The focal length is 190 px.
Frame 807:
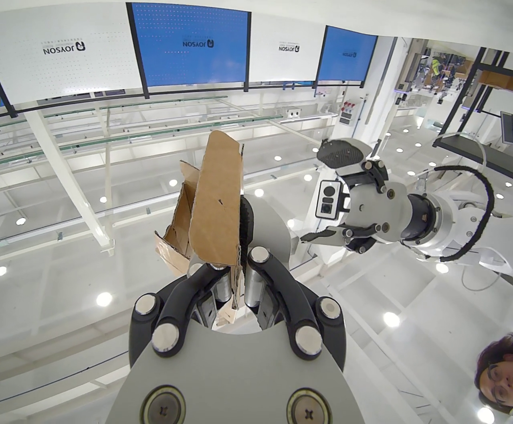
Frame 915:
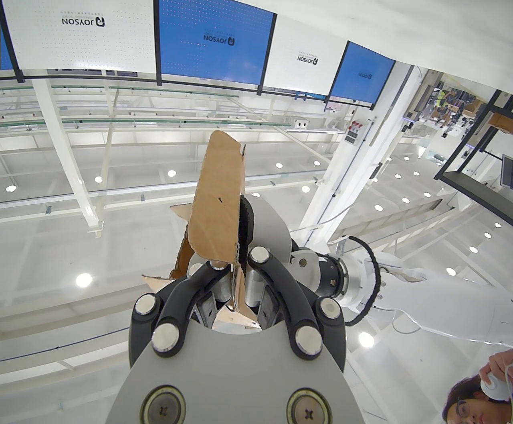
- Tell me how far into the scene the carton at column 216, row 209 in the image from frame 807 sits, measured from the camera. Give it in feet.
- Approx. 0.3 feet
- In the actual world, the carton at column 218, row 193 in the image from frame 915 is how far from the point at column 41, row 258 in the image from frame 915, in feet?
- Approx. 14.8 feet
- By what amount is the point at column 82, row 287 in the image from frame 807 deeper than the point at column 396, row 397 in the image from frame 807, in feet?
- Approx. 2.6 feet
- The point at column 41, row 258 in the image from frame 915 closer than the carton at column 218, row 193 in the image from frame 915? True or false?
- False
